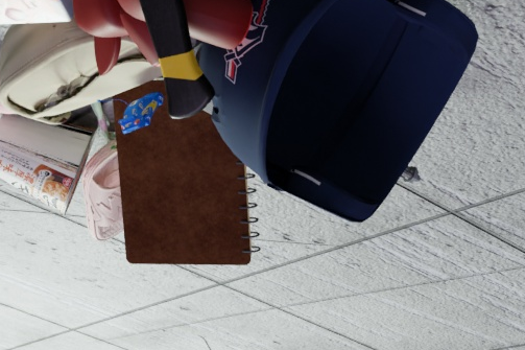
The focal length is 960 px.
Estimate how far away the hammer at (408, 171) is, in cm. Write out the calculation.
Edge pixels: (198, 57), (421, 179)
Physical span parallel to the image plane ~ 28.4 cm
Span in pixels = sqrt((421 - 198)**2 + (179 - 57)**2) = 254 px
Depth = focal length * physical span / span in pixels = 960 * 28.4 / 254 = 107.3 cm
